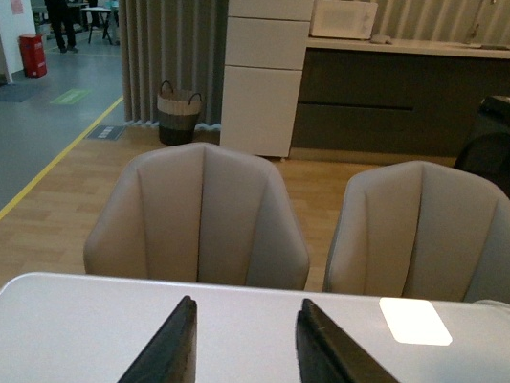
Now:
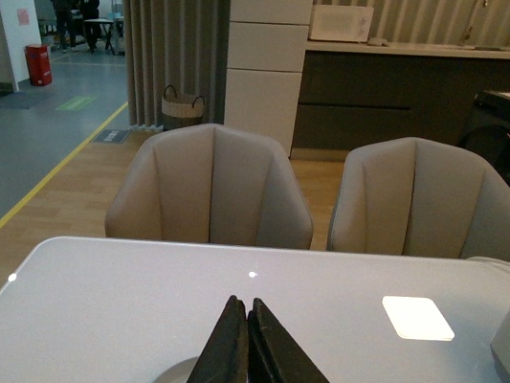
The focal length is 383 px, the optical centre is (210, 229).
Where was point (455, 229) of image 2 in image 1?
[463, 261]
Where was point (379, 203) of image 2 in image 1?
[381, 233]
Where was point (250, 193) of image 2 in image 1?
[242, 221]
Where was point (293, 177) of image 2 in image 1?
[289, 205]
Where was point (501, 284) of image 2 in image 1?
out of view
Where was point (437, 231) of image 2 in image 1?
[443, 262]
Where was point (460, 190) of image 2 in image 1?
[469, 219]
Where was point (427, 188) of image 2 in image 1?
[433, 216]
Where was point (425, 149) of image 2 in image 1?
[433, 176]
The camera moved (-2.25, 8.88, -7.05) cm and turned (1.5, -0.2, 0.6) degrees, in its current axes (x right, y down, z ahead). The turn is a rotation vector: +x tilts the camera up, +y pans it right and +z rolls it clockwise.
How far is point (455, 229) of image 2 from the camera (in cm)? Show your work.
In image 1: (463, 261)
Lens distortion: small
With the camera's turn undone = (463, 261) rotated by (-1.5, 0.2, -0.6) degrees = (466, 269)
Disparity in y = 269 - 229 = 40 px
Pixels from centre = 269 - 229 = 40 px
Depth = (focal length * move down - pixels from centre * move ahead) / disparity = (383 * 8.88 - 40 * (-7.05)) / 40 = (3401.04 - (-282)) / 40 = 3683.04 / 40 = 92.1 cm
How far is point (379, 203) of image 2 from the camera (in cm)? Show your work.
In image 1: (381, 233)
Lens distortion: small
With the camera's turn undone = (381, 233) rotated by (-1.5, 0.2, -0.6) degrees = (383, 241)
Disparity in y = 241 - 203 = 38 px
Pixels from centre = 241 - 229 = 12 px
Depth = (focal length * move down - pixels from centre * move ahead) / disparity = (383 * 8.88 - 12 * (-7.05)) / 38 = (3401.04 - (-84.6)) / 38 = 3485.64 / 38 = 91.7 cm
